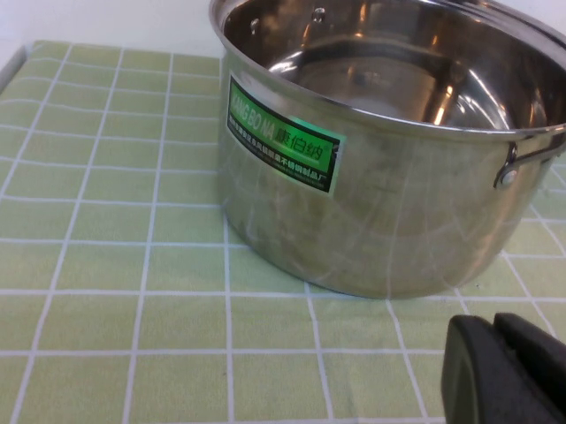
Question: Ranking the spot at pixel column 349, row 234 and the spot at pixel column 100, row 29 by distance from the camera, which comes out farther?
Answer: The spot at pixel column 100, row 29

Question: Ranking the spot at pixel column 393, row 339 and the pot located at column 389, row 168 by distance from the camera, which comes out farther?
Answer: The spot at pixel column 393, row 339

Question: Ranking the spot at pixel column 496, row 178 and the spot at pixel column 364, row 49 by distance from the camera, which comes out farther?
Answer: The spot at pixel column 364, row 49

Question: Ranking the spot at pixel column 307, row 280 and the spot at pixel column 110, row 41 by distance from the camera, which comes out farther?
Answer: The spot at pixel column 110, row 41

